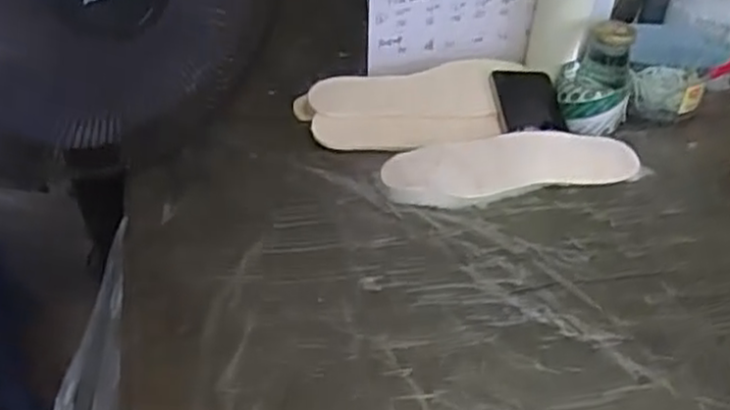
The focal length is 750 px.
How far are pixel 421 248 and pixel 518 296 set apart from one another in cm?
10.0

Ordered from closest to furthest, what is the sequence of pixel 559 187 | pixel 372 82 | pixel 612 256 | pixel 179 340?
pixel 179 340 → pixel 612 256 → pixel 559 187 → pixel 372 82

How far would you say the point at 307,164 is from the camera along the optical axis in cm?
80.3

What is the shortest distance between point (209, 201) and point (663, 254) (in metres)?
0.434

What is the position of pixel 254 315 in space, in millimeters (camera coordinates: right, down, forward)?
(-90, 90, 607)

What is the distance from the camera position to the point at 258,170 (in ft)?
2.597

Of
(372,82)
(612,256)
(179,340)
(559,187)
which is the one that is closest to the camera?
(179,340)

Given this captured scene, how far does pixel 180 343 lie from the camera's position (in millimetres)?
590

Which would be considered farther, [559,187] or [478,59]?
[478,59]

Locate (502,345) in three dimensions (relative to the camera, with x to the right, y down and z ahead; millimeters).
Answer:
(112, 114, 604)

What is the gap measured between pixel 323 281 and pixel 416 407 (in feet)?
0.500

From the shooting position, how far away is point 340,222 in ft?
2.385

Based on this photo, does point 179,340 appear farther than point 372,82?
No

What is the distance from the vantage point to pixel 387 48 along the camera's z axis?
3.012ft

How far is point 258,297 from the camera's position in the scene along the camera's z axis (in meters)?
0.630

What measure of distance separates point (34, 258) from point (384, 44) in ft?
1.844

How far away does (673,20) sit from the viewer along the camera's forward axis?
91.8 cm

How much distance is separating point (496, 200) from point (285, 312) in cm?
26.2

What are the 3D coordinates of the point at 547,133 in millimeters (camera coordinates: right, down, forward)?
(200, -78, 815)

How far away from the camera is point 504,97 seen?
95.2 cm

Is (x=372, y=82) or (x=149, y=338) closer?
(x=149, y=338)

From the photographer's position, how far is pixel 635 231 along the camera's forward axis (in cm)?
73.4

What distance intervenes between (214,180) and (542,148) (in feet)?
1.138
